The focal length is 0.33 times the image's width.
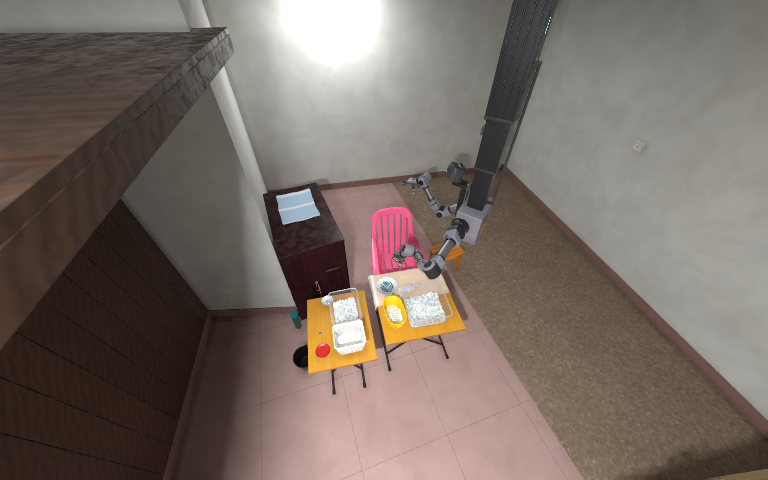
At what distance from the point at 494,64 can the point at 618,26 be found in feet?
3.862

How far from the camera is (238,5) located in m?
2.566

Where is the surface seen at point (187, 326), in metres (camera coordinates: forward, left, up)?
(2.170, 1.516, -0.667)

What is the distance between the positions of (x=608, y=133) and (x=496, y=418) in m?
2.782

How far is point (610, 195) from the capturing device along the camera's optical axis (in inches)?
110.16

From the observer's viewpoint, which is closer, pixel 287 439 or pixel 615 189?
pixel 287 439

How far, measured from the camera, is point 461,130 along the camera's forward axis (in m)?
3.882

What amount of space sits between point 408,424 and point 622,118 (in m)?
3.204

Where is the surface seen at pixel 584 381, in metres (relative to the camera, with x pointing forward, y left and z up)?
(2.198, -1.567, -1.106)

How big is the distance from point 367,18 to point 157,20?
229.5cm

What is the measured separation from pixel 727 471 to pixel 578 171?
2.603m

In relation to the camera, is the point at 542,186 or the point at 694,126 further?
the point at 542,186

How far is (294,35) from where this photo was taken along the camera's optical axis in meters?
2.797

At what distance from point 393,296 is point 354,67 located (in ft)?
8.431

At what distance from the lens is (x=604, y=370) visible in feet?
7.412

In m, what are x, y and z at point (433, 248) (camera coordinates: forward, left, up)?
(2.872, -0.505, -0.087)

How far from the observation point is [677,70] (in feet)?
7.020

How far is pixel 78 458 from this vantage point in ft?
4.011

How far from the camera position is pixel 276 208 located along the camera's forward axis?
2397 millimetres

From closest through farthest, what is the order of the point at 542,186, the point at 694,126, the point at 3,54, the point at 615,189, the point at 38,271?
1. the point at 38,271
2. the point at 3,54
3. the point at 694,126
4. the point at 615,189
5. the point at 542,186

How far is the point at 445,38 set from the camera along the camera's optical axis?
308.7cm

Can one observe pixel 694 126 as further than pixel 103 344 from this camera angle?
Yes

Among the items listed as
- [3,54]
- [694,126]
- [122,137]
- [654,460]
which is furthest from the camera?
[694,126]
